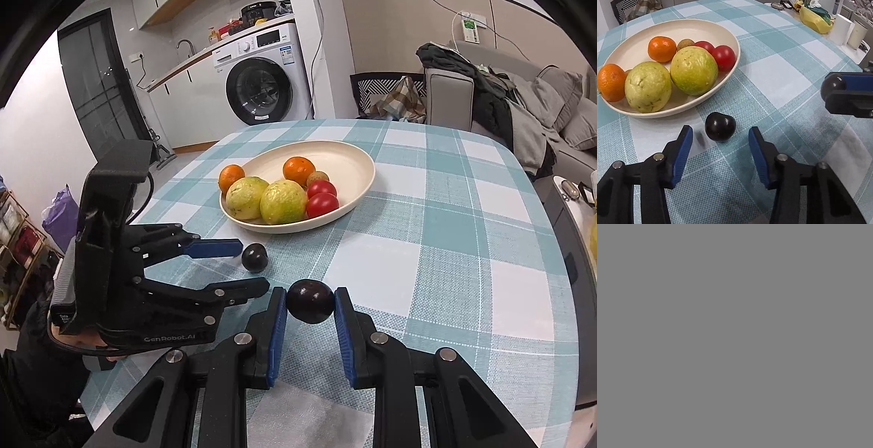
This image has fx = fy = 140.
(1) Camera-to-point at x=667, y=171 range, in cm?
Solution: 7.0 cm.
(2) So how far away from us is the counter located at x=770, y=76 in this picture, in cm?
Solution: It's about 21.9 cm away.
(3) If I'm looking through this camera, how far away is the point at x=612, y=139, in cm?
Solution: Somewhere near 13.7 cm.
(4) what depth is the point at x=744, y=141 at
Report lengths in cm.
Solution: Approximately 16.1 cm.
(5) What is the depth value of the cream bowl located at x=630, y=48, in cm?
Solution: 21.2 cm or so.
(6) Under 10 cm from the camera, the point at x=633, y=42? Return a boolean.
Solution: False
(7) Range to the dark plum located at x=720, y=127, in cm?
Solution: It's about 13.9 cm away.
